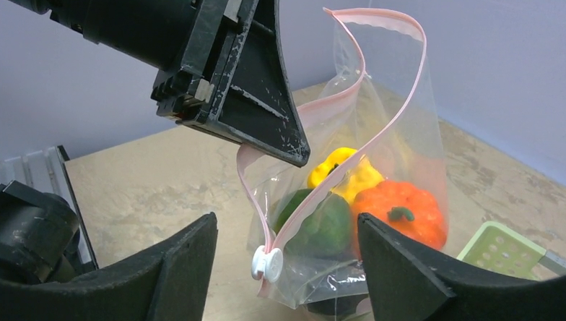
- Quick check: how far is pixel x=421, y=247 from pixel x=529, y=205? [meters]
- 0.550 m
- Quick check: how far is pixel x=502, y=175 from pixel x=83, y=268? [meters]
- 0.679 m
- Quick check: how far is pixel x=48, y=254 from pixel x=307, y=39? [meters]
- 0.650 m
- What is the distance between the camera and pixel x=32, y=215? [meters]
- 0.271 m
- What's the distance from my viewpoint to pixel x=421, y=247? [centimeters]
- 9.8 cm
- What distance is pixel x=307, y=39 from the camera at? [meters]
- 0.741 m
